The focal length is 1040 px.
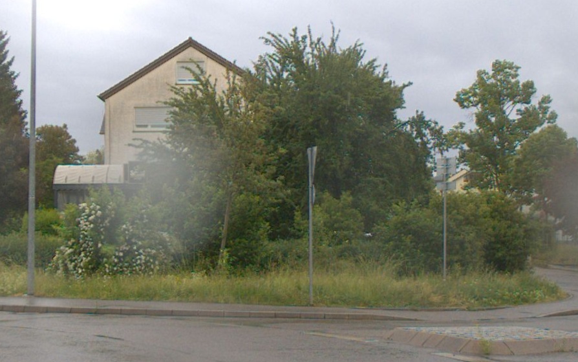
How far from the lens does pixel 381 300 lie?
76.0 feet

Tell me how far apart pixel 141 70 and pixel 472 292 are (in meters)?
41.8

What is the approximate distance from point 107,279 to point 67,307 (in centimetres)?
320

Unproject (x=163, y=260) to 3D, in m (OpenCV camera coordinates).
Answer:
(-3.30, 1.97, 27.24)

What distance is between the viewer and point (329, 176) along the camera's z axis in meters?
35.3

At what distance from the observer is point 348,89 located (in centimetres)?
3530

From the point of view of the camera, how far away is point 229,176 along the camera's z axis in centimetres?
2542

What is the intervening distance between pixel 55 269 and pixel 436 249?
34.7 feet

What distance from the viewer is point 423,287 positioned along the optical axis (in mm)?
24229

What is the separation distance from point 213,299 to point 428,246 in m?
9.38

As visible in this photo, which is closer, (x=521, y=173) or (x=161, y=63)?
(x=161, y=63)

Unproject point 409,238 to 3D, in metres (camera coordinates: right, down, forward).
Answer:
(3.27, 1.49, 28.58)

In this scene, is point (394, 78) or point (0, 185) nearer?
point (394, 78)

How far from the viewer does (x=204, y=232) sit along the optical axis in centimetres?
2743

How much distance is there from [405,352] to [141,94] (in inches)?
2068

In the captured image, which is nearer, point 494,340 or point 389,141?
point 494,340

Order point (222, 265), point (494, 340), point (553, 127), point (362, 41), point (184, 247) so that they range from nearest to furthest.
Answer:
1. point (494, 340)
2. point (222, 265)
3. point (184, 247)
4. point (362, 41)
5. point (553, 127)

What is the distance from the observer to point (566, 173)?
210ft

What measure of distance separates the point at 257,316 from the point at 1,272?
7.23 meters

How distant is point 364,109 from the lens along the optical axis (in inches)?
1323

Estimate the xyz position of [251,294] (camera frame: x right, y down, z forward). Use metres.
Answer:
(-0.81, 2.30, 22.10)

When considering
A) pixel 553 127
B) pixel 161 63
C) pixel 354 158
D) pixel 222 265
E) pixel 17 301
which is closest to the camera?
pixel 17 301

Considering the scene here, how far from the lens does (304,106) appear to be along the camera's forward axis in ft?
109
